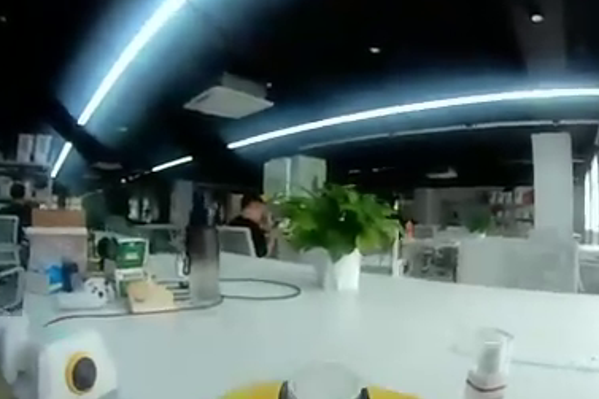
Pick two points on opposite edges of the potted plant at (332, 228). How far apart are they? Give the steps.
Physical span ≈ 26.9 cm
Endpoints: (291, 196), (361, 250)
Span in pixels = √((361 − 291)² + (250 − 196)²) = 88 px
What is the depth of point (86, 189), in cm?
473.0
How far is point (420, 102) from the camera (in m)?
3.923
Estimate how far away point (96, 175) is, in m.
4.842
